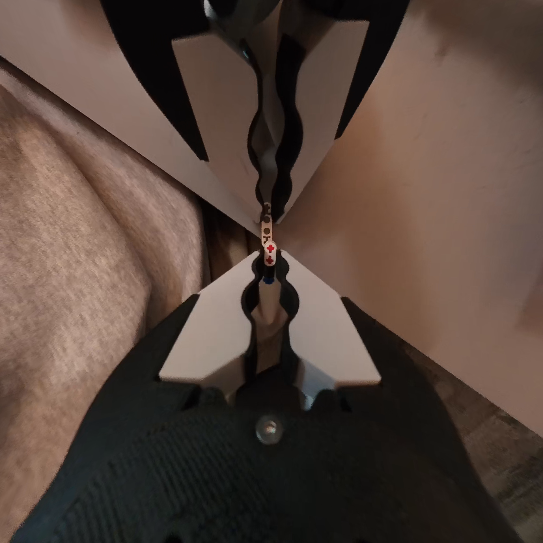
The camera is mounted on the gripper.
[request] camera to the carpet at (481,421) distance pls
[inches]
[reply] 44.0 inches
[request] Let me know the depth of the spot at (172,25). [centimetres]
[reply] 6.4 centimetres
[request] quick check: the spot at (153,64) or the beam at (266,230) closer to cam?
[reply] the spot at (153,64)
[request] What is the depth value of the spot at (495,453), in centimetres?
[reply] 117.6 centimetres
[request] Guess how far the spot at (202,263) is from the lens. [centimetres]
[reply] 19.5 centimetres
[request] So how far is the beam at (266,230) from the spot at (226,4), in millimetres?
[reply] 106 millimetres
